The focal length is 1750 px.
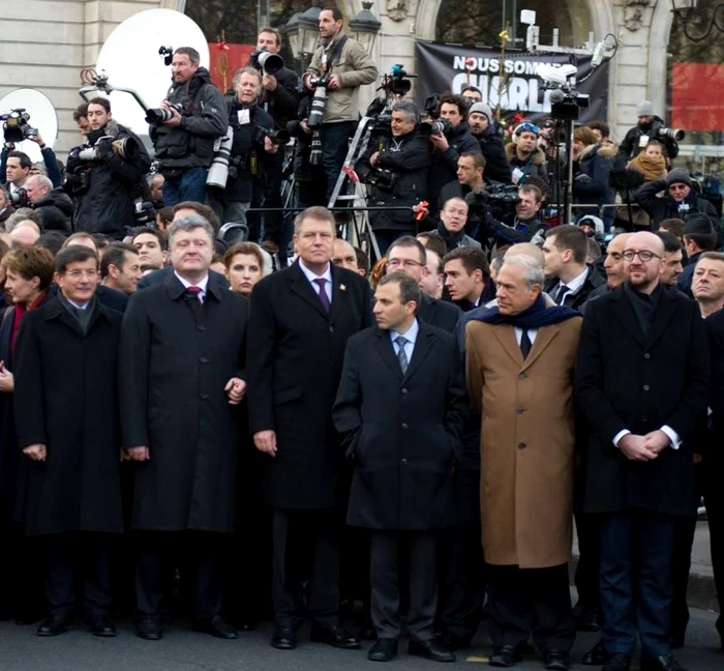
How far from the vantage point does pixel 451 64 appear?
26.0 m

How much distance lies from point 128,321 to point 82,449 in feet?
2.27

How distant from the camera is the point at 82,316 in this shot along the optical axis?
896cm

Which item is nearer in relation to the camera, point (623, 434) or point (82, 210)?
point (623, 434)

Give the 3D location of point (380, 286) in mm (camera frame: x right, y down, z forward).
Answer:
(91, -246, 8758)

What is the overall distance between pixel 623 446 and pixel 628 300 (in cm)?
73

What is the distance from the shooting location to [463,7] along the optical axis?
2864 centimetres

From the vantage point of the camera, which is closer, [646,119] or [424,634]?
[424,634]

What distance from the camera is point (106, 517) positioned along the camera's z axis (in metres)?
8.80

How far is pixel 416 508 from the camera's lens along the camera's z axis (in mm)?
8547

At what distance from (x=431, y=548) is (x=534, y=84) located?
57.2 feet

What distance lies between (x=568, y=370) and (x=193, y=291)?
1.97 metres

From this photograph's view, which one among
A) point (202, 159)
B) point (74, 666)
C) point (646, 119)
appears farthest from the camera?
point (646, 119)

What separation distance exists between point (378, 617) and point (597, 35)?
21306 mm

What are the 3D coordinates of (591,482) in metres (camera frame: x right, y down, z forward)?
(1.10, 0.70, 8.39)

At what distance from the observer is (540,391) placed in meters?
8.52

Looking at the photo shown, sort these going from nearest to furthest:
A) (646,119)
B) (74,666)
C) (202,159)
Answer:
1. (74,666)
2. (202,159)
3. (646,119)

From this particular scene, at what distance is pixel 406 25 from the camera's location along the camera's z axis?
2727cm

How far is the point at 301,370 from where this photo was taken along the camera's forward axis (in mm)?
8836

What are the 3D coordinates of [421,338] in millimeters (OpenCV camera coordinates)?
(298, 13, 8758)

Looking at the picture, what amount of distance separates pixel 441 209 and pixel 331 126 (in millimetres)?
2166

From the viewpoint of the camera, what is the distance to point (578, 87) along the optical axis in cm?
2659

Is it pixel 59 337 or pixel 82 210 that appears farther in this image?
pixel 82 210
